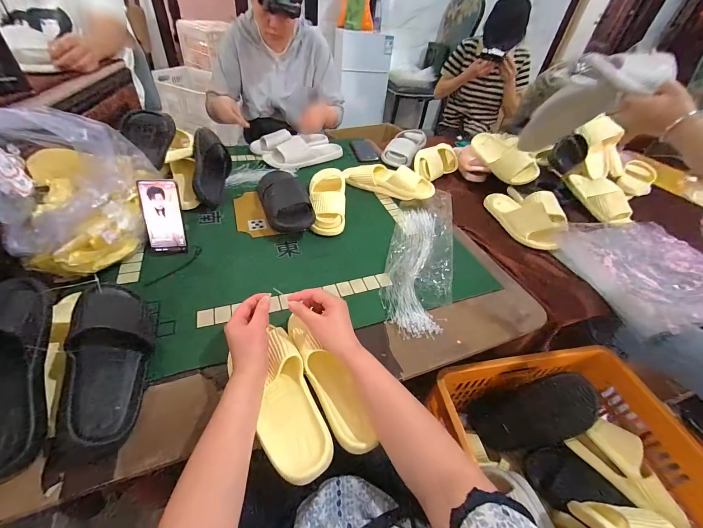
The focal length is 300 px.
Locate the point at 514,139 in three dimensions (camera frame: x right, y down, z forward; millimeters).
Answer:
(520, -395, 946)

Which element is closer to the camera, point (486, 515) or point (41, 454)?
point (486, 515)

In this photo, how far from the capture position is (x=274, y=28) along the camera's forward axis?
1.159 metres

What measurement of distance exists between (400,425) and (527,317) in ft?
1.262

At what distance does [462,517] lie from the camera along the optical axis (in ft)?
1.045

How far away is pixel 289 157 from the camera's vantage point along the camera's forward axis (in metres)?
1.007

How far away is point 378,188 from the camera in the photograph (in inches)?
36.50

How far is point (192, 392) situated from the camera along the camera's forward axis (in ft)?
1.539

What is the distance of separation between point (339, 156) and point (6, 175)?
87.5 centimetres

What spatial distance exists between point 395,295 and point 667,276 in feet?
2.452

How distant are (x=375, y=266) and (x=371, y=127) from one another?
4.720ft

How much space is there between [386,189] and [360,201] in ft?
0.295

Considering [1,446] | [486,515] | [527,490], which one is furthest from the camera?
[527,490]

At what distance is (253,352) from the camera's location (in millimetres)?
429

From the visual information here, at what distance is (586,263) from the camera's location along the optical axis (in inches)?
31.65

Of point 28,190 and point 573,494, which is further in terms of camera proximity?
point 573,494

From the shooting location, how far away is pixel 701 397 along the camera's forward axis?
638 mm

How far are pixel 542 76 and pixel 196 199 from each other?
6.924ft

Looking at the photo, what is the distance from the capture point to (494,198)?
100.4 centimetres

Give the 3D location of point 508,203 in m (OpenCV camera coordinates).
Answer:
(0.511, -0.196, 0.965)

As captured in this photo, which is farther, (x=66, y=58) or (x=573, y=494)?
(x=66, y=58)

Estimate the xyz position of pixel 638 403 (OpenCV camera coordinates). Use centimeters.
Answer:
(65.0, 31.6, 67.4)

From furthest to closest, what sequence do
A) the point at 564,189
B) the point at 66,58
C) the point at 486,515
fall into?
the point at 564,189, the point at 66,58, the point at 486,515
